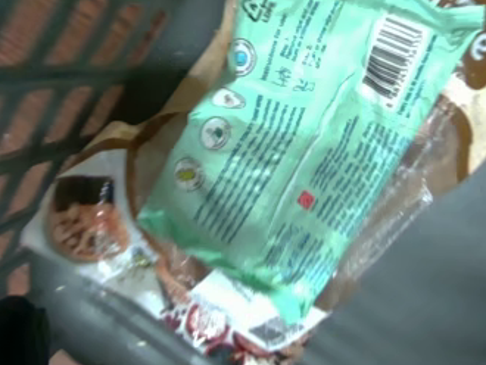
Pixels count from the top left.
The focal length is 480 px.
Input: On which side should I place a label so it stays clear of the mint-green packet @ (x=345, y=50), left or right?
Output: left
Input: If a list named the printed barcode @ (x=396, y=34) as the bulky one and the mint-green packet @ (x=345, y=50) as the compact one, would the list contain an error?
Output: yes
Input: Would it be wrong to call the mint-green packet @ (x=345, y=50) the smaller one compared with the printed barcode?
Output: yes
